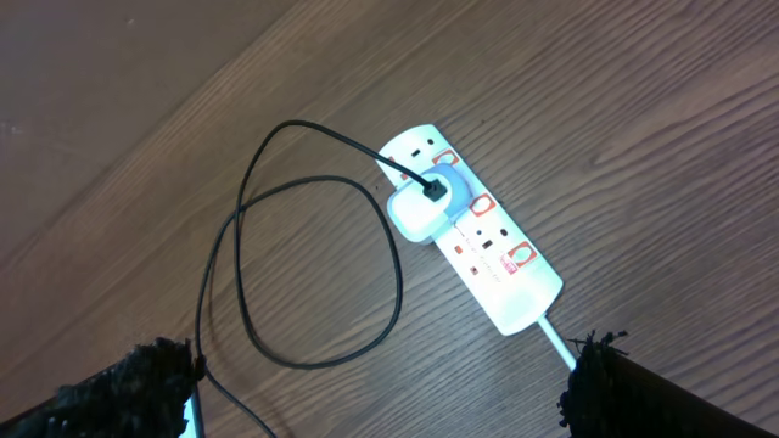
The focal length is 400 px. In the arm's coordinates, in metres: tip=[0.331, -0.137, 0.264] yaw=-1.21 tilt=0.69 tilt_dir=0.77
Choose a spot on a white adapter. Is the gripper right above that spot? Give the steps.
White adapter: pixel (513, 280)
Going straight down, the gripper lands at: (483, 315)
Error right in the image: about 0.026 m
Error up in the image: about 0.030 m
Image right, in the arm's axes = (cos(yaw), sin(yaw)) = (cos(-1.21), sin(-1.21)) = (0.353, -0.936)
Image up, in the arm's axes = (-sin(yaw), cos(yaw)) = (0.936, 0.353)
Move = error right * image right + error up * image up = 0.026 * (0.353, -0.936) + 0.030 * (0.936, 0.353) = (0.037, -0.014) m
New position = tip + move = (0.331, -0.137) + (0.037, -0.014) = (0.368, -0.151) m
Distance to move = sqrt(0.037^2 + (-0.014)^2) = 0.040 m
Lined up (within 0.02 m)? 0.040 >= 0.02, so no
